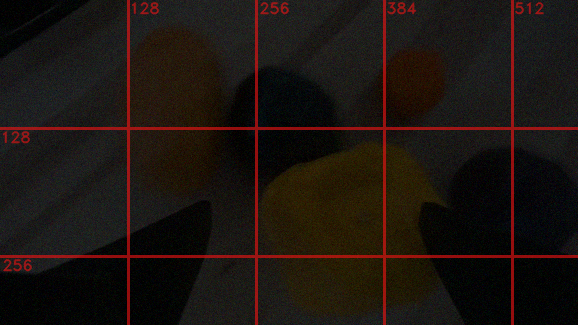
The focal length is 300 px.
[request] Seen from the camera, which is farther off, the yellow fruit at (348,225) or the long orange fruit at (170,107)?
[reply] long orange fruit
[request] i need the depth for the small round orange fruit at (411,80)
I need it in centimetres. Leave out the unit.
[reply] 17.3
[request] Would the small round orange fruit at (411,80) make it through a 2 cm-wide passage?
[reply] no
